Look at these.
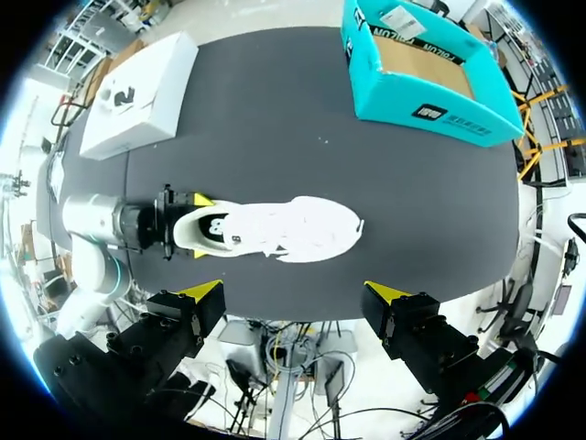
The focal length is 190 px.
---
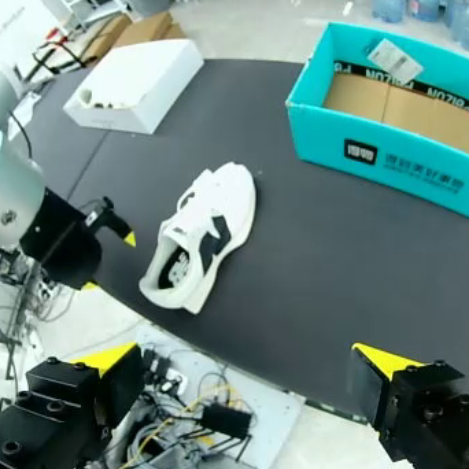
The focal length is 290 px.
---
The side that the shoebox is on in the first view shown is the right.
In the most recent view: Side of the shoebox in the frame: left.
